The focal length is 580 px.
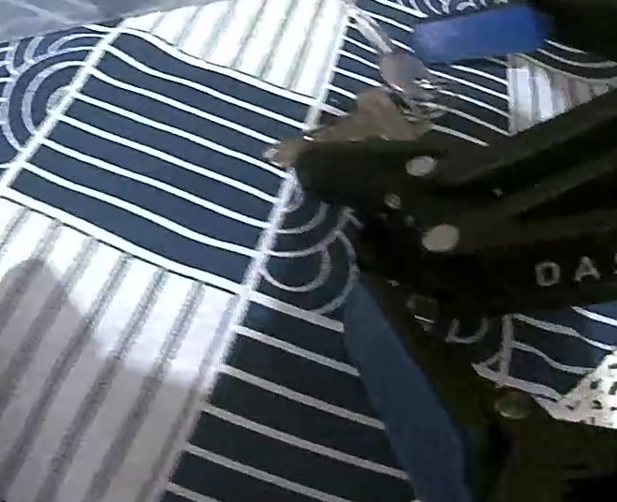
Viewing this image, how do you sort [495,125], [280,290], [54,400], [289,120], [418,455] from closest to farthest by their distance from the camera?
[418,455], [54,400], [280,290], [289,120], [495,125]

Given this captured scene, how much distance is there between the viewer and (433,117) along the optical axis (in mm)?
195

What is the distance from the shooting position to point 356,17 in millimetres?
216

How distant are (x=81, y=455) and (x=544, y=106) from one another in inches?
7.97

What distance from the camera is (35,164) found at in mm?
148

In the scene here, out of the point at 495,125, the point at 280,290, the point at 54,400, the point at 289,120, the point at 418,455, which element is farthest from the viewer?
the point at 495,125

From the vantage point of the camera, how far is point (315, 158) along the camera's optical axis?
161 mm

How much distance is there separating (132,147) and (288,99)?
5.5 centimetres

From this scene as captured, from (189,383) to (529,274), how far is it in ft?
0.254

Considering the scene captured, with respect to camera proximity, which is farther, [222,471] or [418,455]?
[222,471]

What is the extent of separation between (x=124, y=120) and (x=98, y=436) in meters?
0.095

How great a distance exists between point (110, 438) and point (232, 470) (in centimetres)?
2.8

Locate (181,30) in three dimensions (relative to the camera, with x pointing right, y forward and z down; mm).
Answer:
(-43, 187, -77)

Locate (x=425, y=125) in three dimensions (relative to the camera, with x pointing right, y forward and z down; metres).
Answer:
(0.041, 0.192, -0.041)

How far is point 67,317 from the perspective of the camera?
12.9cm

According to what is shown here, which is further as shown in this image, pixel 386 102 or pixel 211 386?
pixel 386 102

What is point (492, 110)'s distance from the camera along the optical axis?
206 millimetres

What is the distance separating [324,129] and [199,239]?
5.8 centimetres

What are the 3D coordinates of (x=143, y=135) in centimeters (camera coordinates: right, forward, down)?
(-4.8, 16.3, -3.4)

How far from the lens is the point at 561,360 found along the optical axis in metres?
0.153

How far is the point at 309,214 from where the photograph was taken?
163 millimetres

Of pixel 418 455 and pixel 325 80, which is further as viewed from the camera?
pixel 325 80

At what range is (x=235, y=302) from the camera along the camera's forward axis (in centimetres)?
14.3
